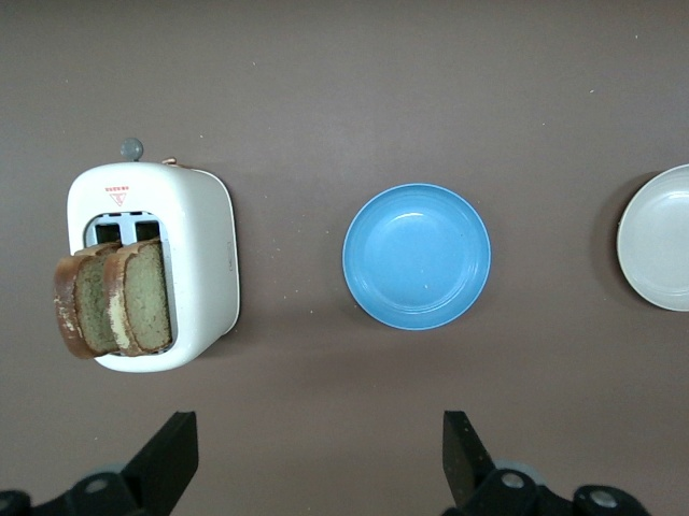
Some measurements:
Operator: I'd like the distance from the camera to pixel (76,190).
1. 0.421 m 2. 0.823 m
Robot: 1
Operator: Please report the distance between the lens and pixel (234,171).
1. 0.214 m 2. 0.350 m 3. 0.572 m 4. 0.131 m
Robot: 3
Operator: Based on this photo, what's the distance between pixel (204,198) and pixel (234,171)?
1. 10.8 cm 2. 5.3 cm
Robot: 1
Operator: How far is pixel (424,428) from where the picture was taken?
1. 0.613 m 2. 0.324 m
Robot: 1
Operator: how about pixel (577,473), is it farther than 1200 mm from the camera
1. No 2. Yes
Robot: 1
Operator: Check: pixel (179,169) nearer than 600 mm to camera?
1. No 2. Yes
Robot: 2
